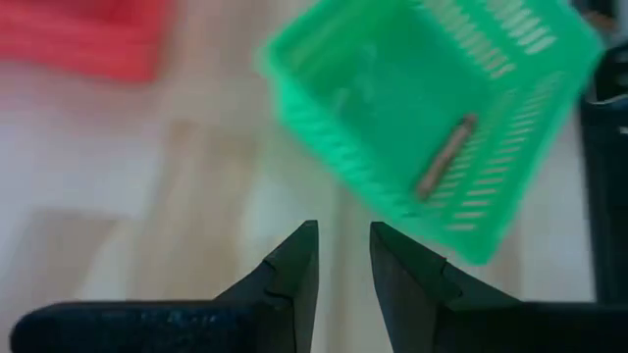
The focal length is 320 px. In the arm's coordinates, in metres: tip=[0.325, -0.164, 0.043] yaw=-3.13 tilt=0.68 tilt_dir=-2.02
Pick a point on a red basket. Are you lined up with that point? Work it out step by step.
Red basket: pixel (94, 37)
Spot straight below the gripper: (304, 242)
Gap right in the picture ≈ -0.088 m
Gap up in the picture ≈ 0.067 m
Picture right, in the arm's axes = (cos(yaw), sin(yaw)) = (cos(-3.13), sin(-3.13)) = (-1.000, -0.012)
Picture up, in the arm's axes = (-sin(yaw), cos(yaw)) = (0.012, -1.000)
Move = gap right · picture right + gap up · picture up = -0.088 · (-1.000, -0.012) + 0.067 · (0.012, -1.000) = (0.089, -0.066) m
Target = tip + move = (0.325, -0.164) + (0.089, -0.066) = (0.414, -0.230) m
Length of the move = √(0.089² + (-0.066)²) = 0.111 m
Lined up (within 0.02 m)? 0.111 ≥ 0.02, so no
